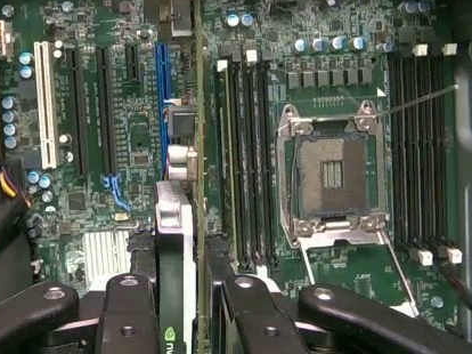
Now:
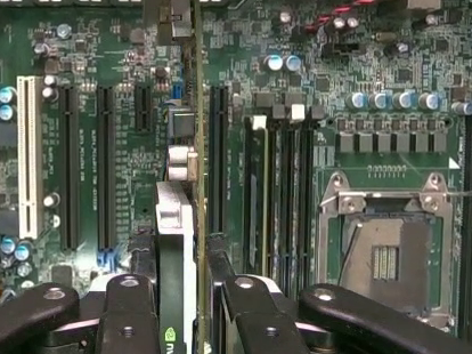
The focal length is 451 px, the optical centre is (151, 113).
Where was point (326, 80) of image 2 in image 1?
[275, 32]
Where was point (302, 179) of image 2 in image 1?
[261, 111]
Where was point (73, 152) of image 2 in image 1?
[80, 100]
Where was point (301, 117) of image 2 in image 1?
[254, 59]
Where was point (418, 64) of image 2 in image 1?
[347, 15]
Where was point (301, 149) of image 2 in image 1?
[259, 87]
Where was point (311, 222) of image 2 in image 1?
[271, 145]
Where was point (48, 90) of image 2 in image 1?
[58, 52]
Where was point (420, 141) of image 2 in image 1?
[351, 75]
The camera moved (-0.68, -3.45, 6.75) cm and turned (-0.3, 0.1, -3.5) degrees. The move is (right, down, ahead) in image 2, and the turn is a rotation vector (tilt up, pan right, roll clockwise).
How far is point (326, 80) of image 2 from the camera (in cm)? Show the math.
Same point in image 1: (275, 32)
Lens distortion: small
With the camera's turn undone = (275, 32) rotated by (0.3, -0.1, 3.5) degrees = (279, 37)
Shift in x = 279 − 326 = -47 px
Pixels from centre = 279 − 151 = 128 px
Depth = (focal length × move right − pixels from centre × move ahead) / shift = (451 × (-0.68) − 128 × 6.75) / (-47) = (-306.68 − 864) / (-47) = -1170.68 / (-47) = 24.9 cm
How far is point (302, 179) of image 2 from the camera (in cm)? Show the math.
Same point in image 1: (261, 111)
Lens distortion: small
With the camera's turn undone = (261, 111) rotated by (0.3, -0.1, 3.5) degrees = (260, 115)
Shift in y = 115 − 179 = -64 px
Pixels from centre = 115 − 113 = 2 px
Depth = (focal length × move down − pixels from centre × move ahead) / shift = (451 × (-3.45) − 2 × 6.75) / (-64) = (-1555.95 − 13.5) / (-64) = -1569.45 / (-64) = 24.5 cm
